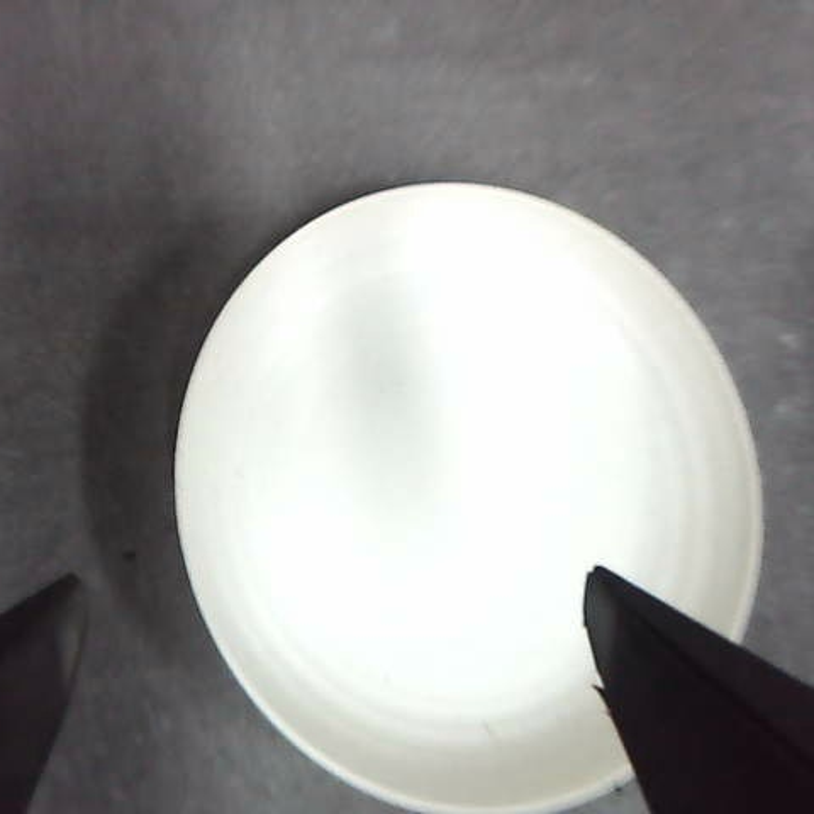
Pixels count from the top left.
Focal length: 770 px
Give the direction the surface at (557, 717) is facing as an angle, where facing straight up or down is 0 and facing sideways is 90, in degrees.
roughly 37 deg

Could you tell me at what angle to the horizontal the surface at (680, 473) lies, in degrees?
roughly 33 deg

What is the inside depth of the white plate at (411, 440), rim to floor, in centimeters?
roughly 2.3cm

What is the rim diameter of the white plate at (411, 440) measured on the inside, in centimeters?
roughly 19.4cm

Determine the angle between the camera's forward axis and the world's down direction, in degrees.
roughly 22 deg

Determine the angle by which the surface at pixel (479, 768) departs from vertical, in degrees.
roughly 38 deg

